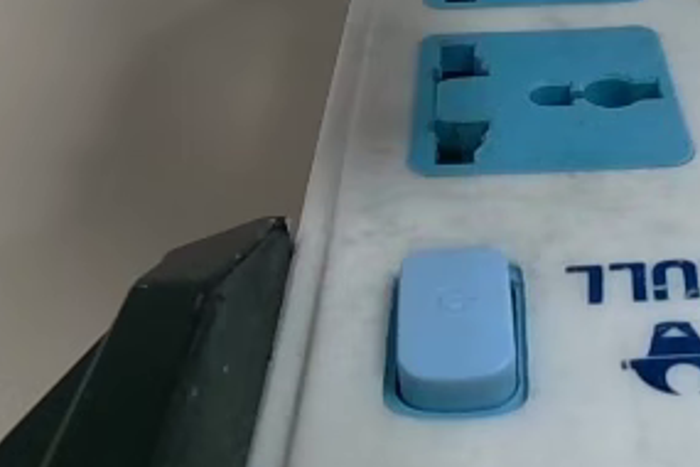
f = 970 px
Side to side, the width of the blue rocker switch is about 1.1 cm.
